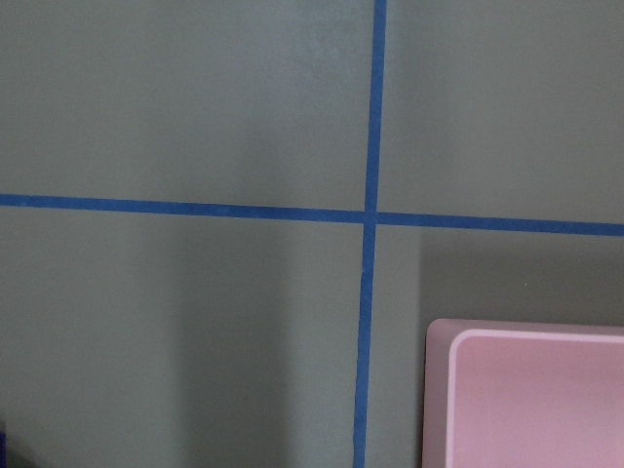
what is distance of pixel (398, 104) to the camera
372mm
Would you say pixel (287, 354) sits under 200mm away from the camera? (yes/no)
No
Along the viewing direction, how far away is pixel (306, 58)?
376mm
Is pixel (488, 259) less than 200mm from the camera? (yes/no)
No
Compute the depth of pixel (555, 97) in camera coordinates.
368mm
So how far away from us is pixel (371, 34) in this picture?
375mm
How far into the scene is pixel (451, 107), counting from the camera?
371mm
